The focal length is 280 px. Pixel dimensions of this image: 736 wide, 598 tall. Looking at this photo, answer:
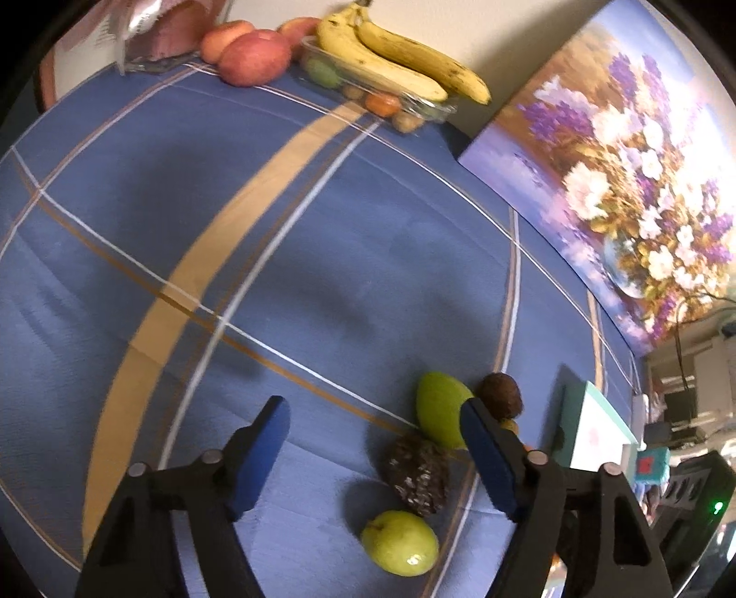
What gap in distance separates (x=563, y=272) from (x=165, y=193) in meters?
0.45

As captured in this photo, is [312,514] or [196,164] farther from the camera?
[196,164]

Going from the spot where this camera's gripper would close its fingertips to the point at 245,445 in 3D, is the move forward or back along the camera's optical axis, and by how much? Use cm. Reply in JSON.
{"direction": "back", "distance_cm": 5.4}

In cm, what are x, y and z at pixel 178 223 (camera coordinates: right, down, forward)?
(-12.4, -6.4, 14.2)

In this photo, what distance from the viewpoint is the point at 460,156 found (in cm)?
28.3

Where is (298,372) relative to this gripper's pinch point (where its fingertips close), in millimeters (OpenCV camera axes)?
(-41, -7, 22)

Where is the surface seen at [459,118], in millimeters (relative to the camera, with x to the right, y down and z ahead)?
(124, -293, 312)

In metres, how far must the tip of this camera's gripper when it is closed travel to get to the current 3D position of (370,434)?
0.04

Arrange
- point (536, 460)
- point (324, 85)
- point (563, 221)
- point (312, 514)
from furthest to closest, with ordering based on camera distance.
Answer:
point (563, 221) → point (324, 85) → point (312, 514) → point (536, 460)

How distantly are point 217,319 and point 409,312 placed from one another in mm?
124

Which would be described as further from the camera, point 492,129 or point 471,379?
point 492,129

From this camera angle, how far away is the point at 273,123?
193mm

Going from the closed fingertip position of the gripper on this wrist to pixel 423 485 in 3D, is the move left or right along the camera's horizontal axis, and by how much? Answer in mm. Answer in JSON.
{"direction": "right", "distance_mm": 28}

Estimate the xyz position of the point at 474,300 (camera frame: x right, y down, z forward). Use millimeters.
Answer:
(84, -19, 223)

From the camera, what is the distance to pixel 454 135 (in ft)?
1.03

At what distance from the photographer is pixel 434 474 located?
0.451ft

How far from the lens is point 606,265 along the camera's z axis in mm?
314

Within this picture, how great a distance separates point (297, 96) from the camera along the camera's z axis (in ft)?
0.71

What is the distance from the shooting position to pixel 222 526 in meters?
0.04

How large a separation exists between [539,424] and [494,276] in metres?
0.15

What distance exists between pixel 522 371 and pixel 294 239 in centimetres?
21.8

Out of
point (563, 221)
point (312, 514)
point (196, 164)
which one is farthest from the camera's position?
point (563, 221)

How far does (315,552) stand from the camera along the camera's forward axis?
0.12 meters

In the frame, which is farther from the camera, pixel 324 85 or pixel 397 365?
pixel 324 85

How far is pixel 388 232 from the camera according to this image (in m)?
0.21

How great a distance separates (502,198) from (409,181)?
150mm

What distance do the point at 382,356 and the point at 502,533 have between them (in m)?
0.20
